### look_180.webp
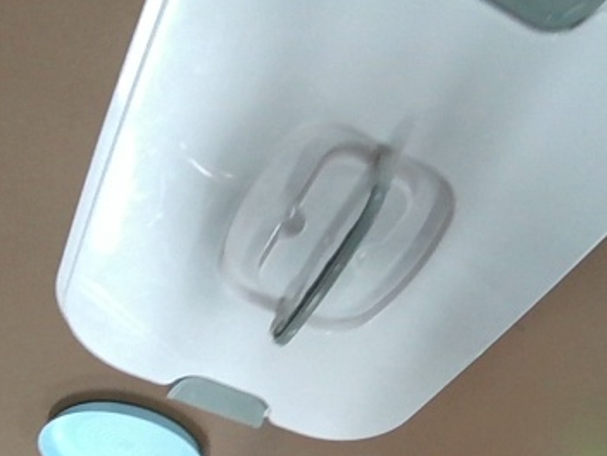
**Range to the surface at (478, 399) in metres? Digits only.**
0.643

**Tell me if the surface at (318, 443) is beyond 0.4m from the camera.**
Yes.

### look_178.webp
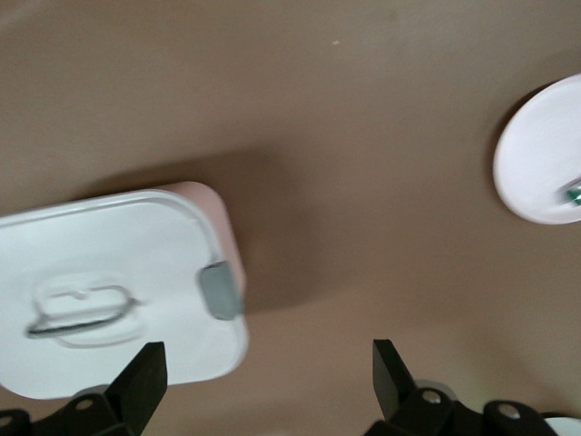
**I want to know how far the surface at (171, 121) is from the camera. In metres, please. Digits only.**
0.460

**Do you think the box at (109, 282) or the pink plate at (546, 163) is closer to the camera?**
box

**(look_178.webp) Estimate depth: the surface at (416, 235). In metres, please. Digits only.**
0.499

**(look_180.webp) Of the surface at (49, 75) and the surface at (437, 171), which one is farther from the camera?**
surface at (49, 75)

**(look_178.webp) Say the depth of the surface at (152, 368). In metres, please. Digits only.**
0.134

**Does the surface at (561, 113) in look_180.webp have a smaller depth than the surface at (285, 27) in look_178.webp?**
Yes.

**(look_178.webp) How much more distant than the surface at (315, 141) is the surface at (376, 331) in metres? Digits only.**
0.099

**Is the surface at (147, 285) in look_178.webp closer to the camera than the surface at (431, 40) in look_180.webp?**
No.

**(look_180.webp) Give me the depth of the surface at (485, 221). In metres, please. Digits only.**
0.321

